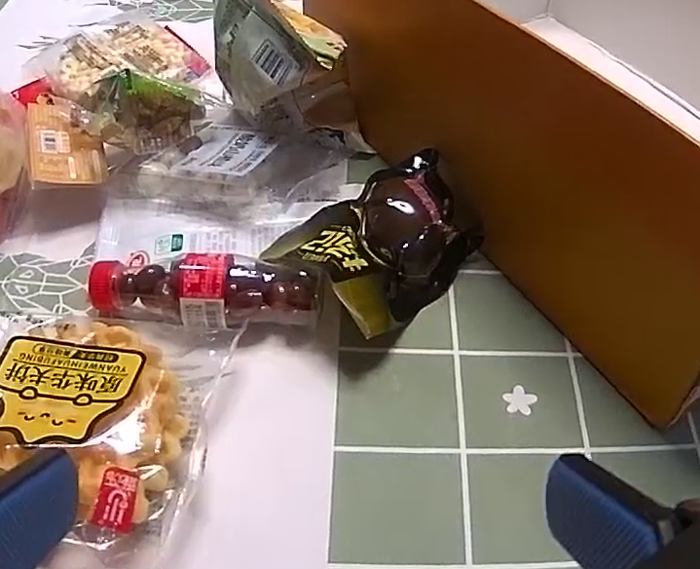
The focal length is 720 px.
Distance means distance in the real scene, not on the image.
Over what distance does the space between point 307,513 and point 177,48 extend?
0.293 meters

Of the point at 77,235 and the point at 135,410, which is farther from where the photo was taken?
the point at 77,235

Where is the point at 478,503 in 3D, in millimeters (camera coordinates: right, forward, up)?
(47, 252, -78)

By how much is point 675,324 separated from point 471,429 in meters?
0.086

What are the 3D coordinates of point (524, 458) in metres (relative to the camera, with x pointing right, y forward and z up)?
(0.066, 0.265, -0.065)

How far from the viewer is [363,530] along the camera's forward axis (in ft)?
0.798

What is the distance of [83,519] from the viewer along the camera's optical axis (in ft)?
0.724

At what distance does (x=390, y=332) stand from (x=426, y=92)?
0.111 m

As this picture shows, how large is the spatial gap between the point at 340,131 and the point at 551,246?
0.139 meters

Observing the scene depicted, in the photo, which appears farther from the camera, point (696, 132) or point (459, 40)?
point (696, 132)

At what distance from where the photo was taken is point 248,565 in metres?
0.233

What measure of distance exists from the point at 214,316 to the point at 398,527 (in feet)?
0.360

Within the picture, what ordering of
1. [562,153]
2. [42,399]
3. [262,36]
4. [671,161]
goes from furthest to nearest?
[262,36]
[562,153]
[42,399]
[671,161]

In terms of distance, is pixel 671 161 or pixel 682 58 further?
pixel 682 58

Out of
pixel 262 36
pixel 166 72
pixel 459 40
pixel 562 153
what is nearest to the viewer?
pixel 562 153

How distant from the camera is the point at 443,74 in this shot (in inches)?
12.15

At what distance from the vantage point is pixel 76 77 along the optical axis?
1.298ft

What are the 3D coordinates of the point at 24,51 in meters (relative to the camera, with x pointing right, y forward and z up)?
(-0.236, 0.476, 0.171)

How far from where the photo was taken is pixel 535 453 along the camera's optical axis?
0.266 meters

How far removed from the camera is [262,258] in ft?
1.029

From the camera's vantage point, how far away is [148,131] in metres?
0.343

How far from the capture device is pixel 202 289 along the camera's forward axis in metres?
0.283

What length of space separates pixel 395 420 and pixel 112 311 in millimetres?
125
